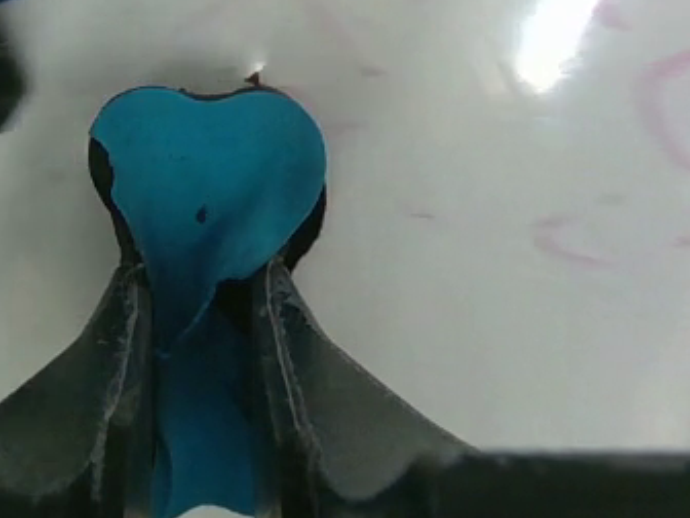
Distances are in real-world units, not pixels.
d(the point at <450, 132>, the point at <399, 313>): 3cm
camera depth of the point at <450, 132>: 15cm
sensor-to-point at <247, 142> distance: 13cm
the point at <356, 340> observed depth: 16cm
